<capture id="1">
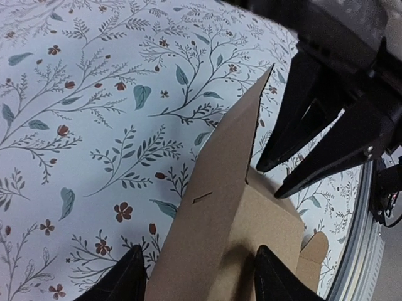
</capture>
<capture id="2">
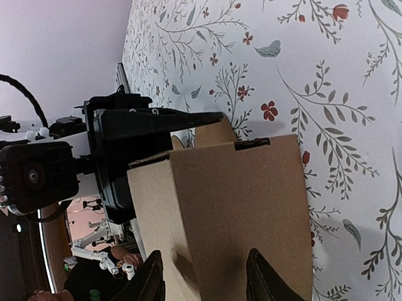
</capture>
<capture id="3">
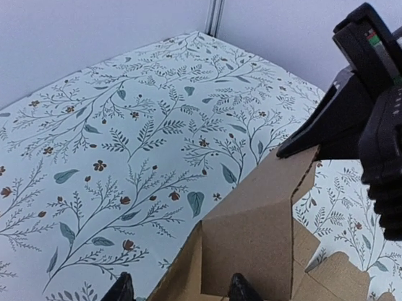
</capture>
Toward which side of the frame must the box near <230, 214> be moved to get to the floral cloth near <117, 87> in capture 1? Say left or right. left
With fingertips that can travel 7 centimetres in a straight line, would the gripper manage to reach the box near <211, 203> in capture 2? yes
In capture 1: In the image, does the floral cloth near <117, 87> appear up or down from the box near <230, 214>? up
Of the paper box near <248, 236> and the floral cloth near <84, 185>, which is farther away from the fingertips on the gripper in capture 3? the floral cloth
